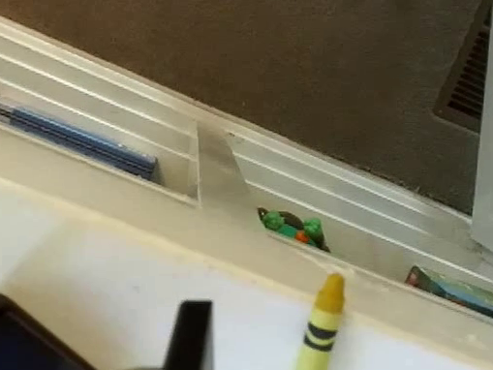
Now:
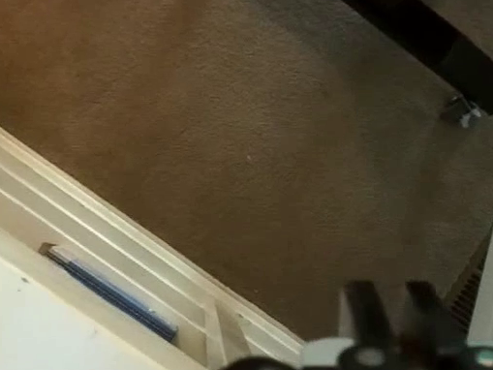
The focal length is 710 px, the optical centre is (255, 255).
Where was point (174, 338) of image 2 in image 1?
[153, 171]
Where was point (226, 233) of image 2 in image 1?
[197, 47]
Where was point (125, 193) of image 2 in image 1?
[74, 25]
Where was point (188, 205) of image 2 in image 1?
[148, 24]
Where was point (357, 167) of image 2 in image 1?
out of view
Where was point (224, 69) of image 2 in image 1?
out of view
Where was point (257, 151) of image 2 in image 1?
out of view
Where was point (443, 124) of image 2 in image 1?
out of view
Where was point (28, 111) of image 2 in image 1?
out of view
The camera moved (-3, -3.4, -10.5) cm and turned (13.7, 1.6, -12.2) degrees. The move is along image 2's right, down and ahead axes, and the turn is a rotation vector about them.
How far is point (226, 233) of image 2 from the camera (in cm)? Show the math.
Same point in image 1: (197, 47)
Lens distortion: small
With the camera's turn undone = (197, 47) rotated by (-13.7, -1.6, 12.2) degrees = (206, 212)
Shift in y = 212 - 233 = -21 px
Pixels from centre = 212 - 255 = -43 px
Depth = (focal length * move down - pixels from centre * move ahead) / shift = (710 * (-3.4) - (-43) * (-10.5)) / (-21) = (-2414 - 451.5) / (-21) = -2865.5 / (-21) = 136.5 cm
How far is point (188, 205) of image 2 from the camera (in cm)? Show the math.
Same point in image 1: (148, 24)
Lens distortion: small
With the camera's turn undone = (148, 24) rotated by (-13.7, -1.6, 12.2) degrees = (165, 181)
Shift in y = 181 - 205 = -24 px
Pixels from centre = 181 - 255 = -74 px
Depth = (focal length * move down - pixels from centre * move ahead) / shift = (710 * (-3.4) - (-74) * (-10.5)) / (-24) = (-2414 - 777) / (-24) = -3191 / (-24) = 133.0 cm
